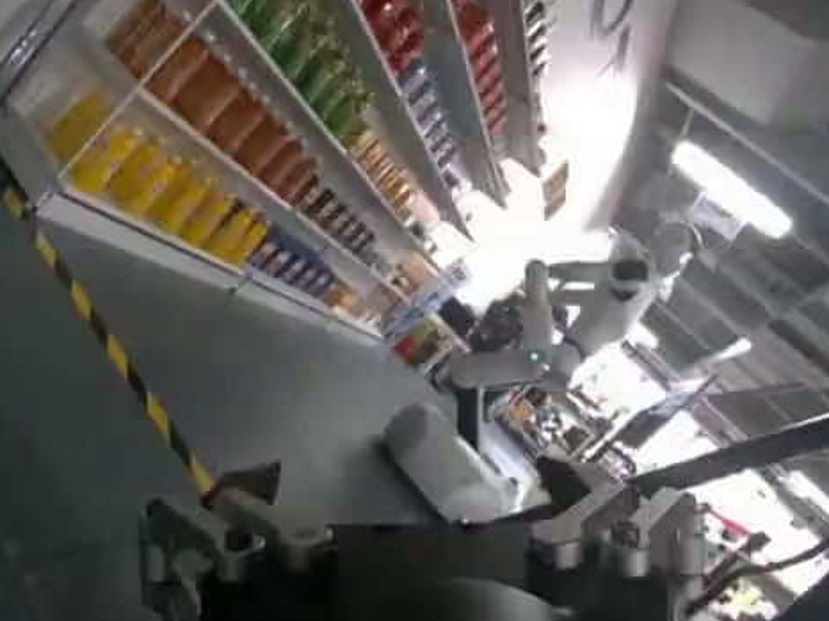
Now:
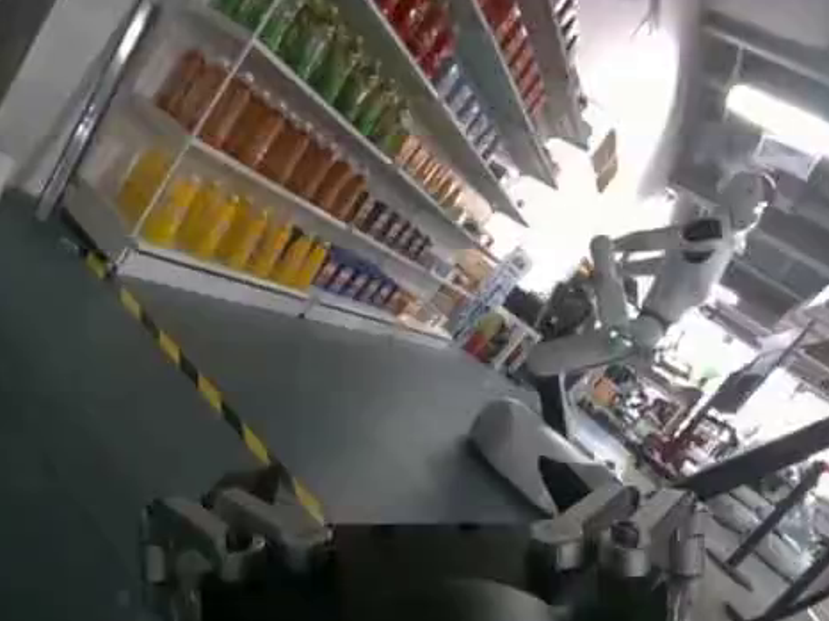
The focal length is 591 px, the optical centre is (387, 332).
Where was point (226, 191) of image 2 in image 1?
[169, 150]
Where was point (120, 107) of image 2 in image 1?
[65, 39]
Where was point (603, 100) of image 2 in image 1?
[561, 131]
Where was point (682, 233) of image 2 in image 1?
[611, 271]
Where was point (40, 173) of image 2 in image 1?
out of view
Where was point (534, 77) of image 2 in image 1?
[498, 95]
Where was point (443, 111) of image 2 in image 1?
[404, 110]
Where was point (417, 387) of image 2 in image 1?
[338, 381]
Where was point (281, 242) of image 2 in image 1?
[221, 213]
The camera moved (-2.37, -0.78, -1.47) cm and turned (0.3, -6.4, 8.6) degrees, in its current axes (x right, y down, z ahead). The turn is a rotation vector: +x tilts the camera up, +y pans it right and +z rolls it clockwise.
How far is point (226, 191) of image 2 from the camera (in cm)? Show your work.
Match in image 1: (169, 150)
Lens distortion: small
With the camera's turn undone = (169, 150) rotated by (-0.3, 6.4, -8.6) degrees = (218, 188)
Shift in x = 218 − 226 = -8 px, too small to triangulate
Estimated depth ≈ 190.7 cm
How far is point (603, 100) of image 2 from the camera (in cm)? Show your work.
Match in image 1: (561, 131)
Lens distortion: small
With the camera's turn undone = (561, 131) rotated by (-0.3, 6.4, -8.6) degrees = (601, 97)
Shift in y = 97 − 100 = -3 px, too small to triangulate
Estimated depth ≈ 431.6 cm
